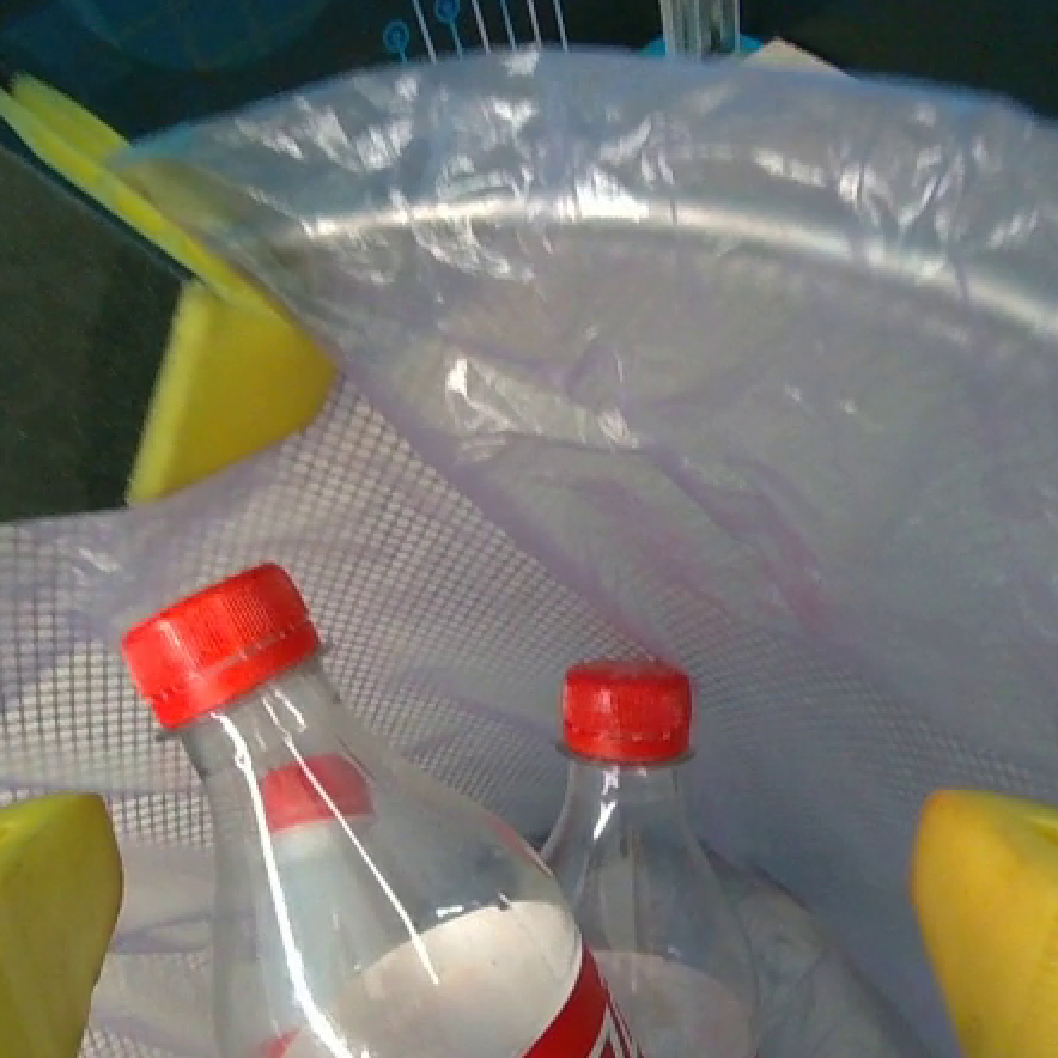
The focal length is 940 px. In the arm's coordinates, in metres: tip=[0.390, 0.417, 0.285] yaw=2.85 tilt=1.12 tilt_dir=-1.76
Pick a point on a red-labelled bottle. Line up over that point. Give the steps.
Red-labelled bottle: pixel (386, 920)
Going straight down, the gripper lands at: (620, 995)
Gap right in the picture: about -0.034 m
Gap up in the picture: about 0.009 m
Picture right, in the arm's axes = (cos(yaw), sin(yaw)) = (cos(2.85), sin(2.85)) = (-0.958, 0.287)
Picture up, in the arm's axes = (-sin(yaw), cos(yaw)) = (-0.287, -0.958)
Move = gap right * picture right + gap up * picture up = -0.034 * (-0.958, 0.287) + 0.009 * (-0.287, -0.958) = (0.030, -0.018) m
Target = tip + move = (0.390, 0.417) + (0.030, -0.018) = (0.420, 0.399) m
Length of the move = sqrt(0.030^2 + (-0.018)^2) = 0.035 m
Lined up before the move (within 0.02 m)? 0.035 >= 0.02, so no
